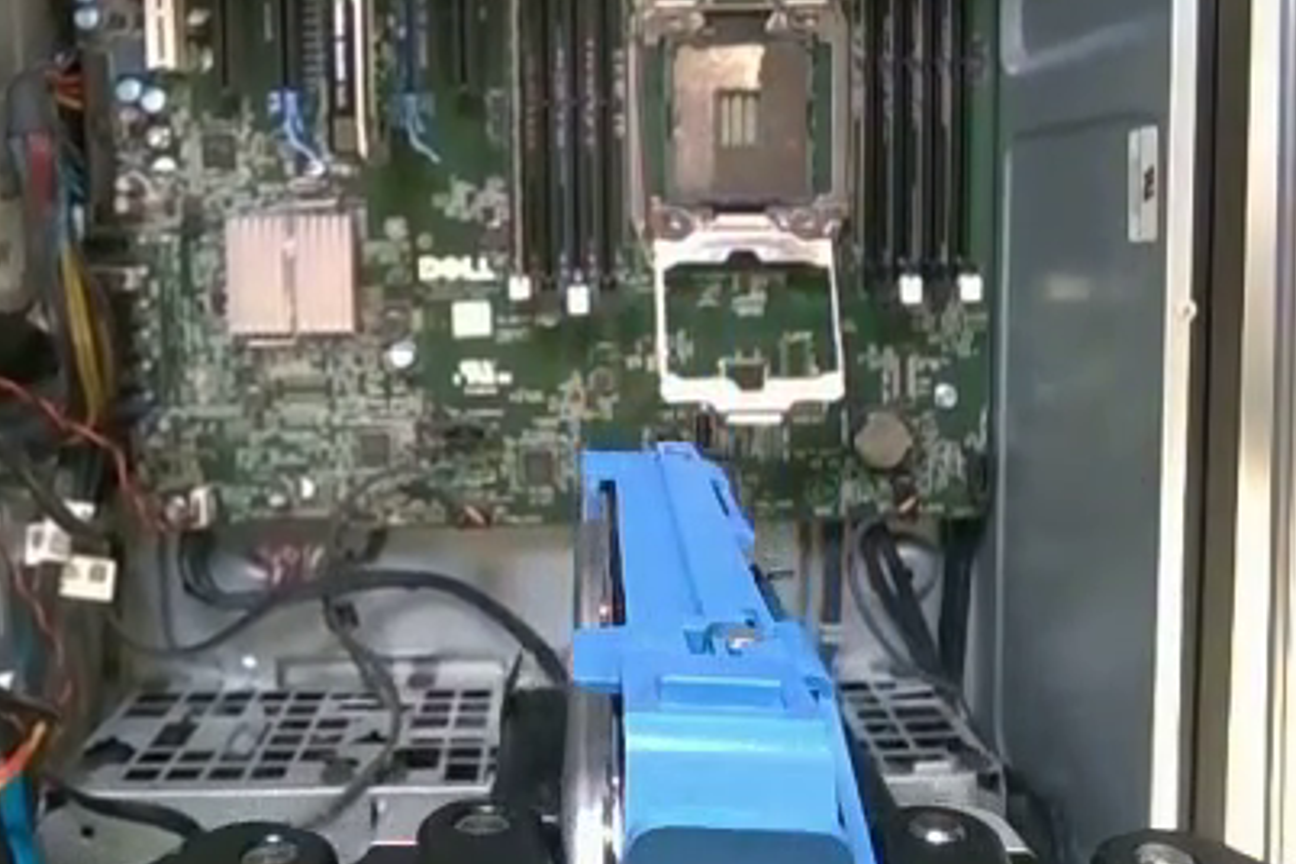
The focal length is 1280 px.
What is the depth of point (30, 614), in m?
0.406
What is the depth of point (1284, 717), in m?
0.502
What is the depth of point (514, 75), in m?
0.445
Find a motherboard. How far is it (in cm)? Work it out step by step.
Pixel: (533, 40)
Opposite edges: (98, 92), (988, 80)
Span in pixels = √((988 − 98)² + (92 − 80)²) = 890 px
Physical span ≈ 31.2 cm
Distance from the camera = focal length × physical span ÷ span in pixels = 1280 × 31.2 ÷ 890 = 44.9 cm
